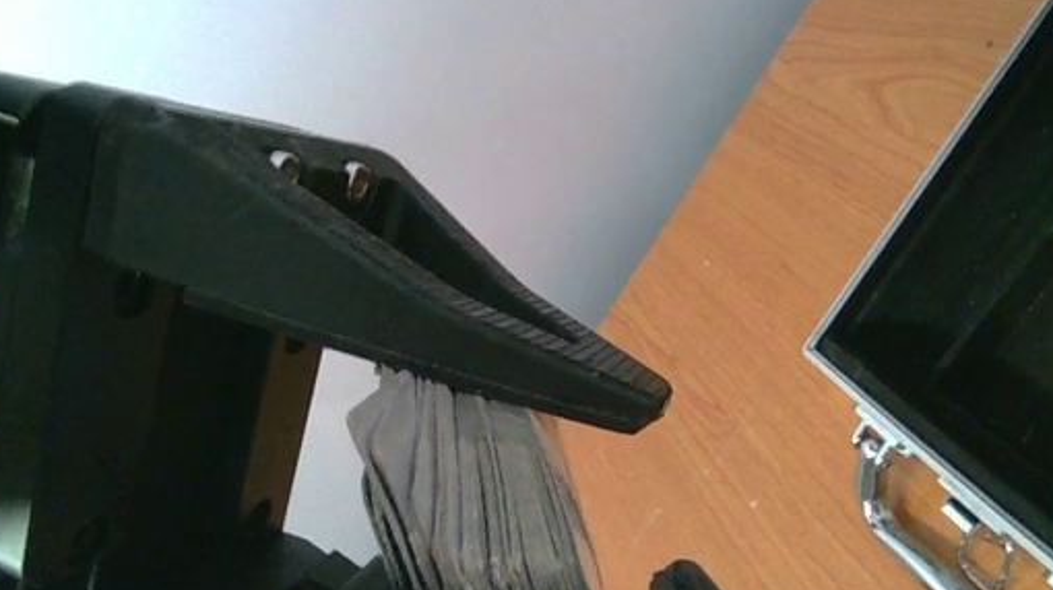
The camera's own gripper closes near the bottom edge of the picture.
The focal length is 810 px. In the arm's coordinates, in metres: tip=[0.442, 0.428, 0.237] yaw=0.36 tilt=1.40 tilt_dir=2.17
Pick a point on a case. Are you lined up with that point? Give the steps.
Case: pixel (1006, 343)
Going straight down, the gripper lands at: (542, 588)
Offset right in the image ≈ -0.007 m, ignoring height (the point only appears right of the landing spot because of the viewpoint)
Offset up in the image ≈ 0.158 m
Image right, in the arm's axes = (cos(yaw), sin(yaw)) = (cos(0.36), sin(0.36)) = (0.936, 0.352)
Image up, in the arm's axes = (-sin(yaw), cos(yaw)) = (-0.352, 0.936)
Move = offset right * image right + offset up * image up = -0.007 * (0.936, 0.352) + 0.158 * (-0.352, 0.936) = (-0.062, 0.145) m
New position = tip + move = (0.442, 0.428) + (-0.062, 0.145) = (0.380, 0.573) m
Distance to move = sqrt((-0.062)^2 + 0.145^2) = 0.158 m
Lined up (within 0.02 m)? 0.158 >= 0.02, so no
